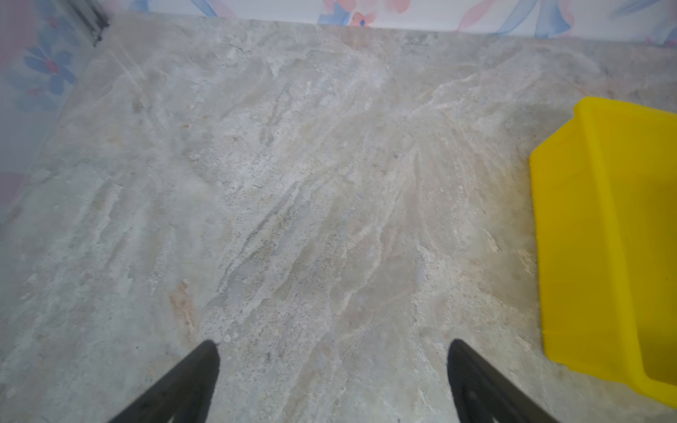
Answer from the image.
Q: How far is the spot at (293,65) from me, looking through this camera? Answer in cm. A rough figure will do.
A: Somewhere near 34 centimeters.
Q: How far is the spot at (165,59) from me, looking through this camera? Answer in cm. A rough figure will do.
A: I'd say 33 centimeters.
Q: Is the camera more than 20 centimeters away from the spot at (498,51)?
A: yes
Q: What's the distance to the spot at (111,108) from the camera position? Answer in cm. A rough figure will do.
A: I'd say 30 centimeters.
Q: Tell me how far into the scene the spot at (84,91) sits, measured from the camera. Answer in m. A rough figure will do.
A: Around 0.31 meters.
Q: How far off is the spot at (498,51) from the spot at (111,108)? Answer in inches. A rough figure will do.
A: 22 inches or so.
